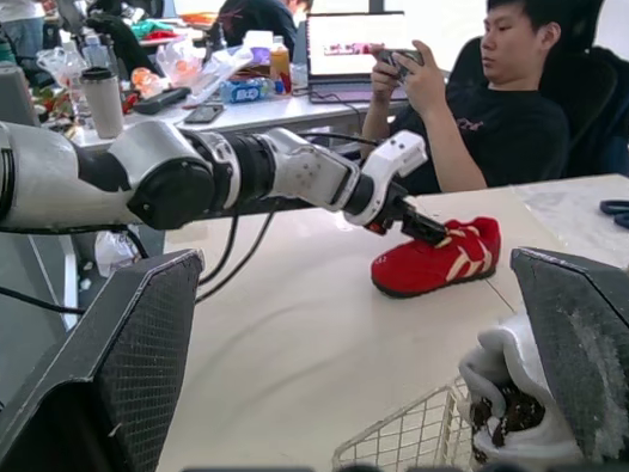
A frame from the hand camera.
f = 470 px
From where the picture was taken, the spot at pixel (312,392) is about 0.42 metres away.
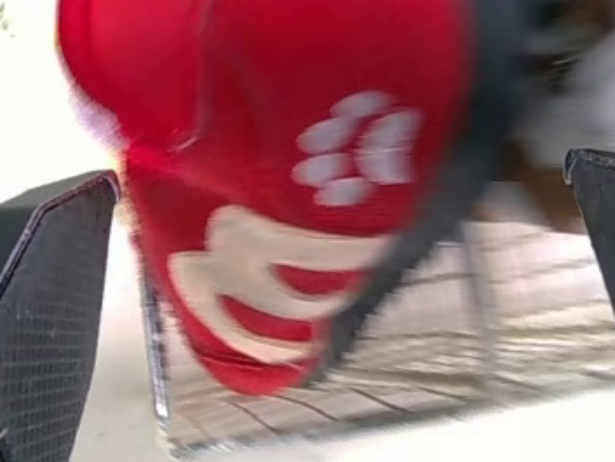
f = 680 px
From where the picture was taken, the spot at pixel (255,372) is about 0.14 metres away.
